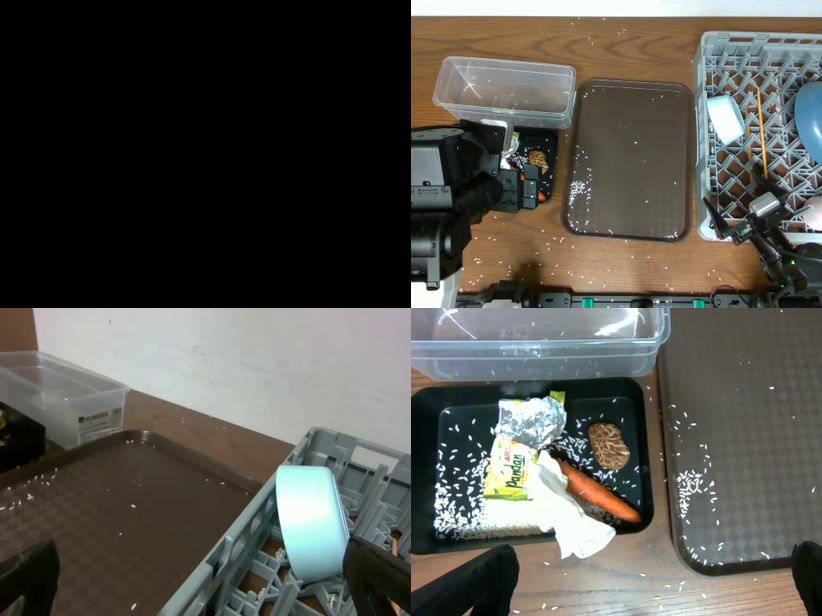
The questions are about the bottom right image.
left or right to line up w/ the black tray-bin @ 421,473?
left

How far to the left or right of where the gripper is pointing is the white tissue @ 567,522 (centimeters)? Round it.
left 9 cm

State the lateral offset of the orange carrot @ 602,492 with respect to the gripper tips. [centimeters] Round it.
left 6 cm

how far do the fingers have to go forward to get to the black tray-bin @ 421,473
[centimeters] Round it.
22 cm

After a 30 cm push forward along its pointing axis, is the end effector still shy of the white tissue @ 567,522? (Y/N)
N

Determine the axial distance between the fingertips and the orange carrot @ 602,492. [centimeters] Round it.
22 cm

